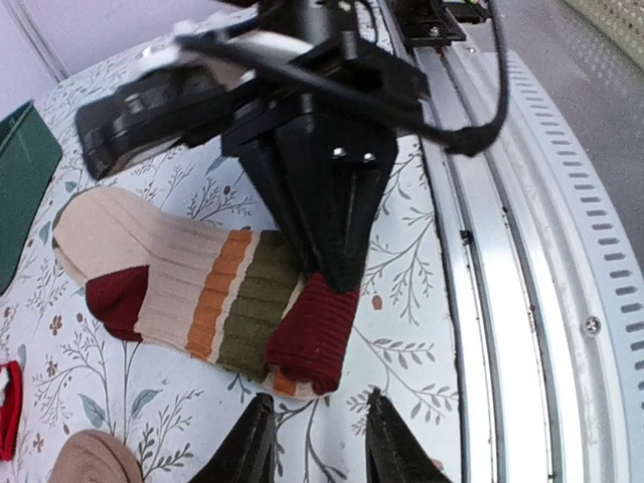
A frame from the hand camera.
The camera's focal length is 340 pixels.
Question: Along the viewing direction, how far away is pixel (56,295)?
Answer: Approx. 22.2 centimeters

